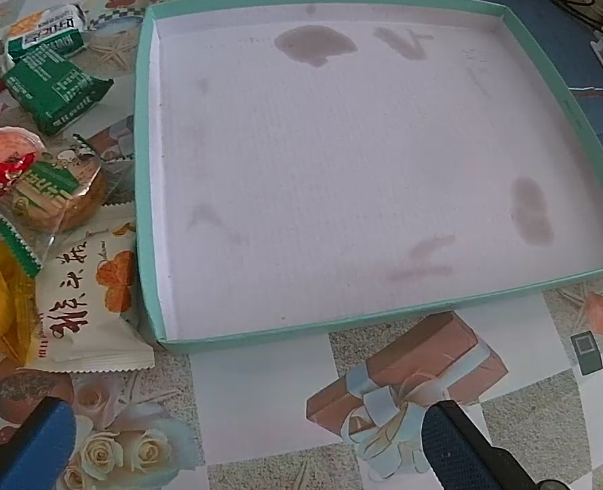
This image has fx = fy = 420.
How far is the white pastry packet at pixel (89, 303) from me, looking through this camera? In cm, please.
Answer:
About 16.9 centimeters
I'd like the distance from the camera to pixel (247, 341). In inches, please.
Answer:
About 7.1 inches
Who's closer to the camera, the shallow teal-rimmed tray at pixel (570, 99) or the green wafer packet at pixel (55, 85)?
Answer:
The green wafer packet
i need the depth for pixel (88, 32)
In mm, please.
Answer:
About 273 millimeters
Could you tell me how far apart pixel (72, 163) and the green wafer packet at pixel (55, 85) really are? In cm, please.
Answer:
About 7.4 centimeters
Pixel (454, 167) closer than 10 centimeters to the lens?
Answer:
No
